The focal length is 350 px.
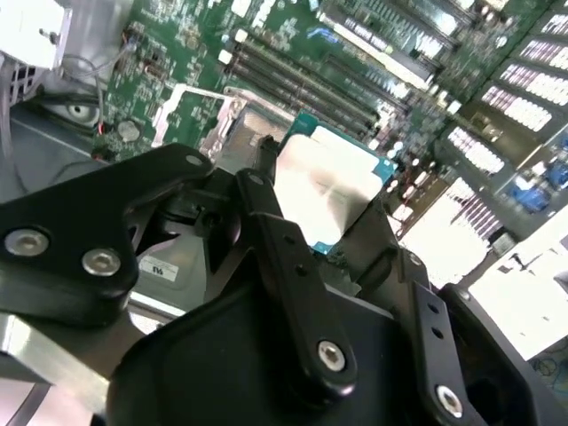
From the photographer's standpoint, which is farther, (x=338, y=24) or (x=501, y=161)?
(x=501, y=161)

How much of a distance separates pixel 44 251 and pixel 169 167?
0.146 ft

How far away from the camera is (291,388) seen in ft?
0.20

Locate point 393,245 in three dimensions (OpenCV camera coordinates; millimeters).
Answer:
(40, 12, 126)

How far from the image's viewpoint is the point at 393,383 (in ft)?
0.24

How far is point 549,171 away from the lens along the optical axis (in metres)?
0.22

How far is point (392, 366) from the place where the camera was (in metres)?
0.08

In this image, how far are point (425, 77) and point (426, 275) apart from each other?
6.75 inches

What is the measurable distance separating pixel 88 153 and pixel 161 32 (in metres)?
0.14

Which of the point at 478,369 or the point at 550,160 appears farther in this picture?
the point at 550,160

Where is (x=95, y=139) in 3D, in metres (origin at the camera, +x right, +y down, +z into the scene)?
(-0.179, -0.068, 0.332)

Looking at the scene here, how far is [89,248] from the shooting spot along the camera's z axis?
0.07m

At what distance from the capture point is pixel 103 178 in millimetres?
85

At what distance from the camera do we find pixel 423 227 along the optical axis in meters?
0.41

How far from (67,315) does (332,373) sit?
0.156ft

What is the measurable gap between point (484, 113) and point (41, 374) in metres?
0.32

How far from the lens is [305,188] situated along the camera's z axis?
0.486 feet

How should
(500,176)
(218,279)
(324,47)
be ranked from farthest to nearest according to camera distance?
(324,47), (500,176), (218,279)

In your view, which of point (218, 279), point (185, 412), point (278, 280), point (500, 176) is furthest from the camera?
point (500, 176)

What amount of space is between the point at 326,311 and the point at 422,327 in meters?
0.03

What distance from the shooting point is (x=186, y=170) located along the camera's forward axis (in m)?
0.10

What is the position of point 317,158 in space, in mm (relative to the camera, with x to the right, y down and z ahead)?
(14, -21, 141)

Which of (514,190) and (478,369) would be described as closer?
(478,369)
